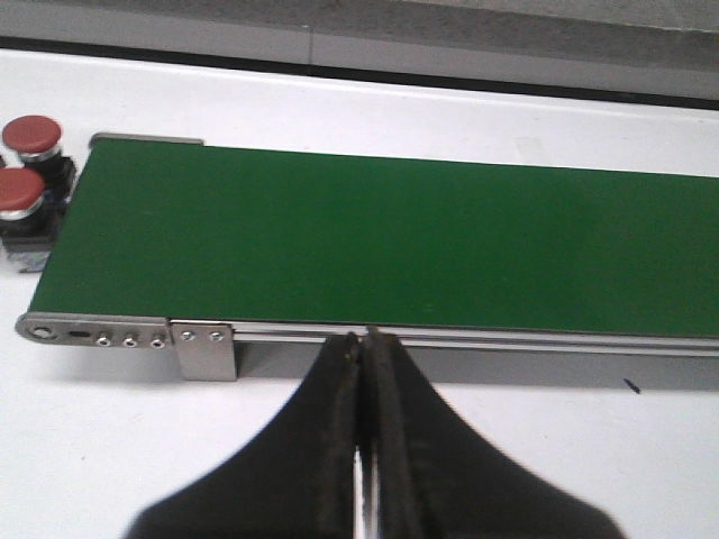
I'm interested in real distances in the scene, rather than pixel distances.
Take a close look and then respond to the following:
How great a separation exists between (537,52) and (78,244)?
47.2 cm

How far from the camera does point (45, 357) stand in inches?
14.03

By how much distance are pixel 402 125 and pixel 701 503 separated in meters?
0.392

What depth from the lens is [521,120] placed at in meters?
0.587

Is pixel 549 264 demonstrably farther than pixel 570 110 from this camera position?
No

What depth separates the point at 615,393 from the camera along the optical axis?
0.390 metres

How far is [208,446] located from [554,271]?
0.245 metres

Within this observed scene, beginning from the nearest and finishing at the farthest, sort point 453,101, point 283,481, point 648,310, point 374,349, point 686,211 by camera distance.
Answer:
point 283,481, point 374,349, point 648,310, point 686,211, point 453,101

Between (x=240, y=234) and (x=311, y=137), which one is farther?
(x=311, y=137)

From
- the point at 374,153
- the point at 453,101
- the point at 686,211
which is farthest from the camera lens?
the point at 453,101

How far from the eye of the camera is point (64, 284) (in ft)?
1.026

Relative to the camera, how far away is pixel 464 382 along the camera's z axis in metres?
0.383

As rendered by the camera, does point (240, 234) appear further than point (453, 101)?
No

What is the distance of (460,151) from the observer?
1.782ft

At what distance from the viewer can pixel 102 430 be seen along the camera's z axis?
332 mm

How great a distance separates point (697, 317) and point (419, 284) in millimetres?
178

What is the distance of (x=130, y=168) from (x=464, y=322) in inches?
9.62

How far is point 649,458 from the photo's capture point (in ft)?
1.188

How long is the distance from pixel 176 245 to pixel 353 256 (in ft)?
0.359

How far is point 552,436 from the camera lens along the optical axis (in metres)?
0.364

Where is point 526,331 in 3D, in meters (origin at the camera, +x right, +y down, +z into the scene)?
(0.100, 0.052, 0.332)

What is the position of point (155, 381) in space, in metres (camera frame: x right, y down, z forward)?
(-0.131, 0.088, 0.355)

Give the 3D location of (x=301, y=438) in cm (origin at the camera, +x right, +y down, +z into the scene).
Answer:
(-0.8, 2.7, 7.7)
